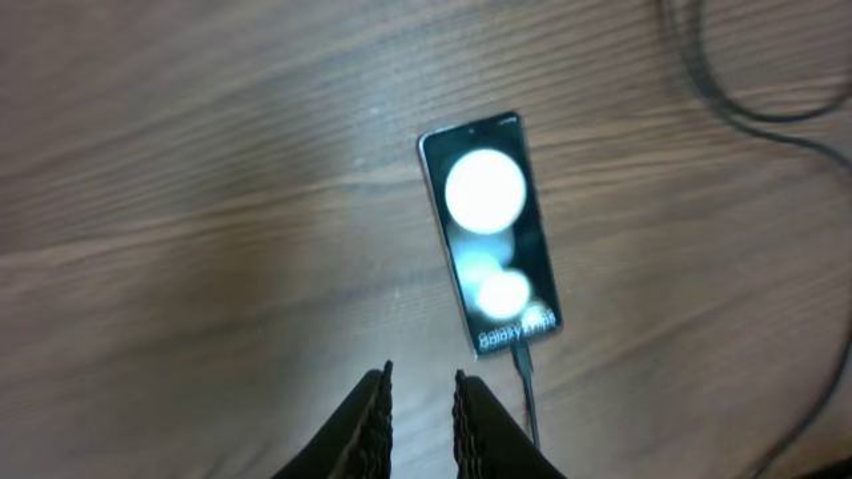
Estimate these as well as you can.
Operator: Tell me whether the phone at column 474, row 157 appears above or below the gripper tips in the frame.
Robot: above
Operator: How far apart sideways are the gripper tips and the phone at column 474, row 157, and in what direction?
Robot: 3.1 cm right
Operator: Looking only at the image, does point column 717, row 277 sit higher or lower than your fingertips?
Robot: higher
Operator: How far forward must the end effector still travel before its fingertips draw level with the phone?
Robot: 20.6 cm
